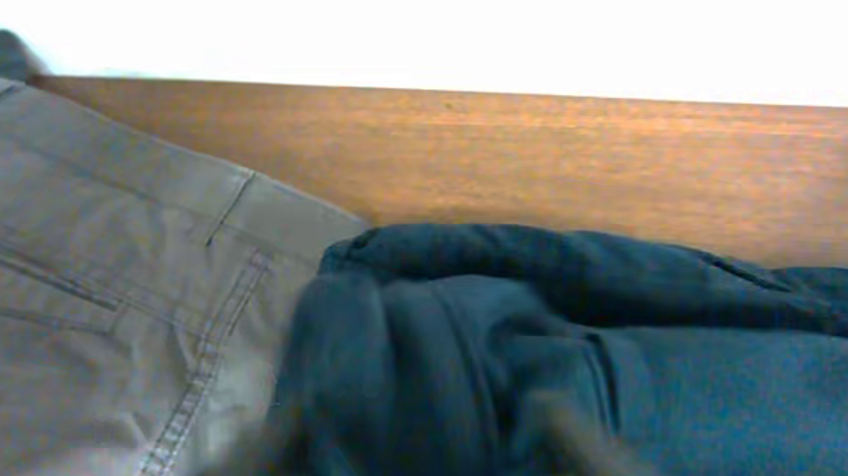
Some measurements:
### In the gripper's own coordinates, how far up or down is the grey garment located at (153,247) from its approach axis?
0.028 metres down.

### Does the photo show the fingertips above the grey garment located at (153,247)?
No.

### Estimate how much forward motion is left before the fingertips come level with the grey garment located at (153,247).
0.140 metres.

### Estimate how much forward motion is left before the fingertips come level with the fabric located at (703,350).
0.081 metres.

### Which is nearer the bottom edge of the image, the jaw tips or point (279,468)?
Point (279,468).

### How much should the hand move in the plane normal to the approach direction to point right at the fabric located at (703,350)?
0.115 metres to the right, then 0.048 metres down.

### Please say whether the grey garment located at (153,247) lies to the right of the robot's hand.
No.

